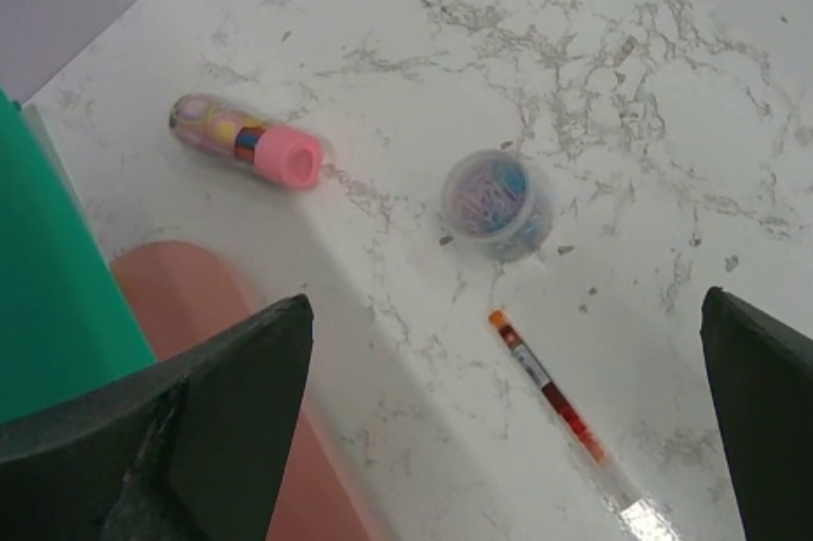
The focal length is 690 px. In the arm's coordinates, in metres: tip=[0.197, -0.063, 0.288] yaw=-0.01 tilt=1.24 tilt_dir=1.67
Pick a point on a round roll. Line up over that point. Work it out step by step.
Round roll: pixel (498, 203)
Going straight down, the gripper lands at: (662, 407)
Offset right in the image ≈ -0.085 m
Offset up in the image ≈ 0.121 m
Image right, in the arm's axes = (cos(yaw), sin(yaw)) = (cos(-0.01), sin(-0.01)) = (1.000, -0.010)
Image up, in the arm's axes = (-sin(yaw), cos(yaw)) = (0.010, 1.000)
Move = offset right × image right + offset up × image up = -0.085 × (1.000, -0.010) + 0.121 × (0.010, 1.000) = (-0.084, 0.122) m
New position = tip + move = (0.197, -0.063) + (-0.084, 0.122) = (0.113, 0.059) m
Length of the move = √((-0.084)² + 0.122²) = 0.148 m
Lined up before moving (within 0.02 m)? 0.148 ≥ 0.02, so no
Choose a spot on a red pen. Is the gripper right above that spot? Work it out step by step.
Red pen: pixel (553, 404)
Going straight down, the gripper lands at: (662, 407)
Offset right in the image ≈ -0.065 m
Offset up in the image ≈ 0.004 m
Image right, in the arm's axes = (cos(yaw), sin(yaw)) = (cos(-0.01), sin(-0.01)) = (1.000, -0.010)
Image up, in the arm's axes = (-sin(yaw), cos(yaw)) = (0.010, 1.000)
Move = offset right × image right + offset up × image up = -0.065 × (1.000, -0.010) + 0.004 × (0.010, 1.000) = (-0.065, 0.005) m
New position = tip + move = (0.197, -0.063) + (-0.065, 0.005) = (0.132, -0.058) m
Length of the move = √((-0.065)² + 0.005²) = 0.065 m
Lined up (within 0.02 m)? 0.065 ≥ 0.02, so no
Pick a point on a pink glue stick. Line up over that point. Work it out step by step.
Pink glue stick: pixel (248, 138)
Going straight down, the gripper lands at: (662, 407)
Offset right in the image ≈ -0.281 m
Offset up in the image ≈ 0.198 m
Image right, in the arm's axes = (cos(yaw), sin(yaw)) = (cos(-0.01), sin(-0.01)) = (1.000, -0.010)
Image up, in the arm's axes = (-sin(yaw), cos(yaw)) = (0.010, 1.000)
Move = offset right × image right + offset up × image up = -0.281 × (1.000, -0.010) + 0.198 × (0.010, 1.000) = (-0.279, 0.201) m
New position = tip + move = (0.197, -0.063) + (-0.279, 0.201) = (-0.082, 0.138) m
Length of the move = √((-0.279)² + 0.201²) = 0.344 m
Lined up before moving (within 0.02 m)? 0.344 ≥ 0.02, so no
